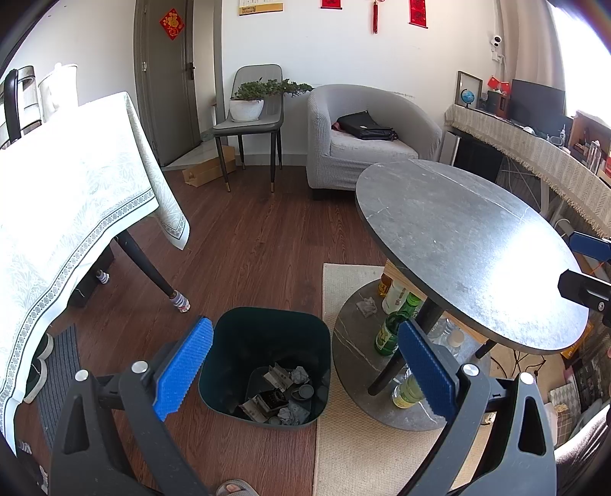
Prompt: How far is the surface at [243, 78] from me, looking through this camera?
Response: ~126.7 cm.

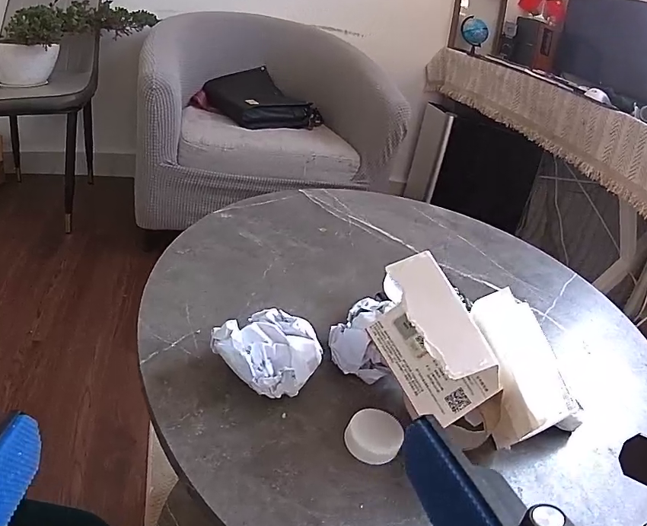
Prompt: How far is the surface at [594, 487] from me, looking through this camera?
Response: ~23.6 cm.

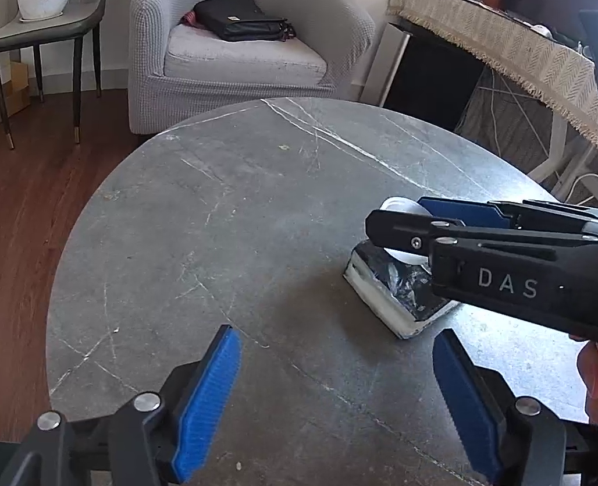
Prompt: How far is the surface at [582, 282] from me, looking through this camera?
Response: ~7.3 cm.

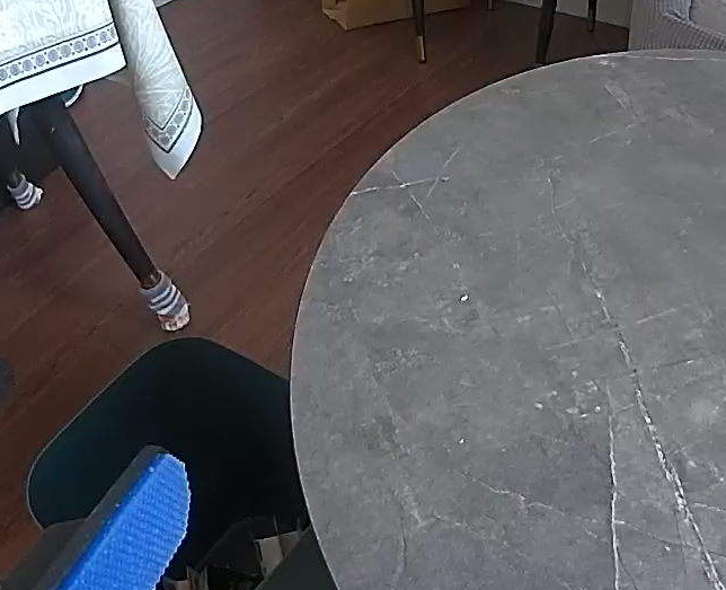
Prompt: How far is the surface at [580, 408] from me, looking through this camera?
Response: ~22.1 cm.

